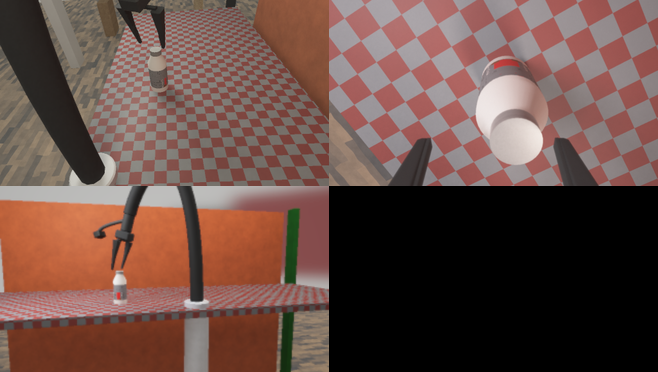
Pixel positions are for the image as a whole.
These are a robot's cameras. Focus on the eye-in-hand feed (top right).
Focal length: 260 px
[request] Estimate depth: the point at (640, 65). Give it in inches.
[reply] 10.2 inches
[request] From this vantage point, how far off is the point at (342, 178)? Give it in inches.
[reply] 54.5 inches
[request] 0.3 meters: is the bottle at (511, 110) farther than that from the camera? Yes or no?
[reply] no
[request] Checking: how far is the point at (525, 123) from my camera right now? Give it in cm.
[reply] 14.1 centimeters
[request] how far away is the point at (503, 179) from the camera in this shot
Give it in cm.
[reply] 30.4 centimeters
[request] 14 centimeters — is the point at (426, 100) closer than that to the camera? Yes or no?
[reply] no
